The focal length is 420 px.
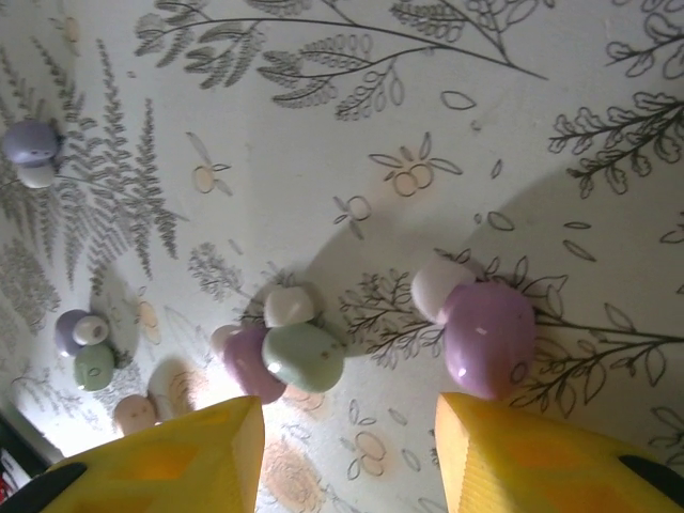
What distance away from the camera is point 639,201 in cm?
6.5

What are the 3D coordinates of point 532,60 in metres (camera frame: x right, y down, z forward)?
(0.031, -0.032, 0.068)

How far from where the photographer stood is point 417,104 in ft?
0.264

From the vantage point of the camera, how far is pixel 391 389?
0.103 metres

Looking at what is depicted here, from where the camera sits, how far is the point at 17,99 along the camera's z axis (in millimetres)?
169

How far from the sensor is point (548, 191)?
0.072m

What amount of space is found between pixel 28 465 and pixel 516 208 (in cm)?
37.3

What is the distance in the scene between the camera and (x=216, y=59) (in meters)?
0.105

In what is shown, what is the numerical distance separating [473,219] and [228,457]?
0.061m

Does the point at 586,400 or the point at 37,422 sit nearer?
the point at 586,400

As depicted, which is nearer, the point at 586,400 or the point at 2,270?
the point at 586,400

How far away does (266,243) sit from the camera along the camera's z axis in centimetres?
11.3

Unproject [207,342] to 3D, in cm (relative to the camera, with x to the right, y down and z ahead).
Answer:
(-4.6, 2.9, 14.1)

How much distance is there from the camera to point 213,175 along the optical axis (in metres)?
0.117

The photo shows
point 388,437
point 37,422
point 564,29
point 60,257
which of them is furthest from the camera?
point 37,422

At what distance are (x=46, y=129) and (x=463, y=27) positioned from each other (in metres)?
0.156

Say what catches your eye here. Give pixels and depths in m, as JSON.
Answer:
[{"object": "purple earbud", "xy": [488, 336], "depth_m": 0.073}]

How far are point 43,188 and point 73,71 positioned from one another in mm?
62
